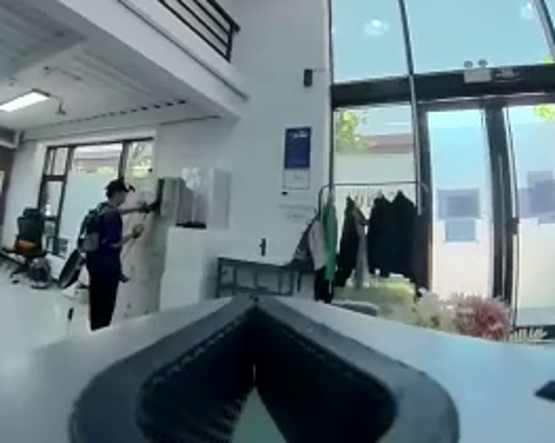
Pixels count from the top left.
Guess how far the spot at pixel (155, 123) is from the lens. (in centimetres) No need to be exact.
Depth: 409 centimetres.
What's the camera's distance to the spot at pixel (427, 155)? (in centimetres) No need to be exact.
Somewhere near 314 centimetres.
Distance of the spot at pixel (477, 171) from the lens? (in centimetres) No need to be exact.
296 centimetres, roughly.
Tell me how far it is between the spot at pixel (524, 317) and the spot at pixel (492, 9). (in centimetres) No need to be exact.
They're about 335 centimetres apart.
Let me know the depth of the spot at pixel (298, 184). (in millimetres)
Its depth is about 3321 millimetres.
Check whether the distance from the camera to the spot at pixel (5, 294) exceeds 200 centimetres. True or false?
true
